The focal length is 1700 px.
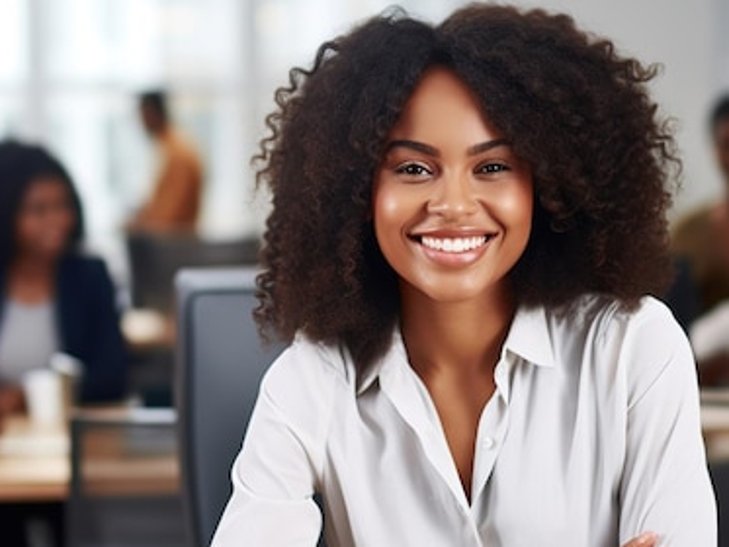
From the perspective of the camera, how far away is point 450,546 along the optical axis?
1677mm

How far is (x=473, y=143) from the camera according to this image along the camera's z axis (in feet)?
5.28

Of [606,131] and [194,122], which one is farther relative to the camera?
[194,122]

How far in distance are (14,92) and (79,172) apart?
442mm

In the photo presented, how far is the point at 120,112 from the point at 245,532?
5.98 metres

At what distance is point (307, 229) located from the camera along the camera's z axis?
1.71 metres

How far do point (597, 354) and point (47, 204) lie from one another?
2.44 m

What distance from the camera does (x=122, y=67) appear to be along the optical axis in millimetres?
7488

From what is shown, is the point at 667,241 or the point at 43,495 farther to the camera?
the point at 43,495

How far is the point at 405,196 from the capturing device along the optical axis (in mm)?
1623

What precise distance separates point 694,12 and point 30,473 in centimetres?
434

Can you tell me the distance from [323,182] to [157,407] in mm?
1971

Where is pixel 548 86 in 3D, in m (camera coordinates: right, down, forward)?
(0.17, -0.18, 1.61)

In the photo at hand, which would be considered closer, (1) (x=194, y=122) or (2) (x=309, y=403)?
(2) (x=309, y=403)

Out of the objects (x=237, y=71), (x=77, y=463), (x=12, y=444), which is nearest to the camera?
(x=77, y=463)

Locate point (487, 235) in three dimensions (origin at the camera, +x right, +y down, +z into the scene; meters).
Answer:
(0.12, -0.04, 1.62)

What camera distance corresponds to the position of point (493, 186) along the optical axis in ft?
5.32

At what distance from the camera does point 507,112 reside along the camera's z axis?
1596 mm

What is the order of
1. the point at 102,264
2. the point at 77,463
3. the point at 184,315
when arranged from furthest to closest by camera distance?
the point at 102,264
the point at 77,463
the point at 184,315

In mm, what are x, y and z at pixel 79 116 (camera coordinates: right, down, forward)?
(-1241, -684, 7365)

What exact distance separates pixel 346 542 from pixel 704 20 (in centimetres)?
521

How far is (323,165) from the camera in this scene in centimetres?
165

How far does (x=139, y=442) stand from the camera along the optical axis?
2567 millimetres
